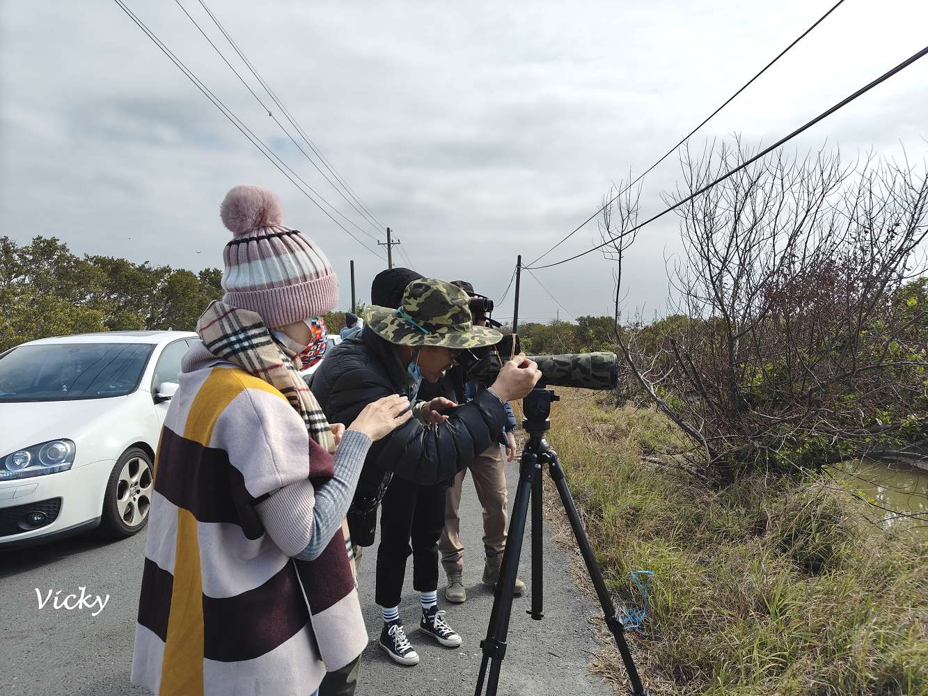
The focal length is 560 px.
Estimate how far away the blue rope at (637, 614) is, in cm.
295.9
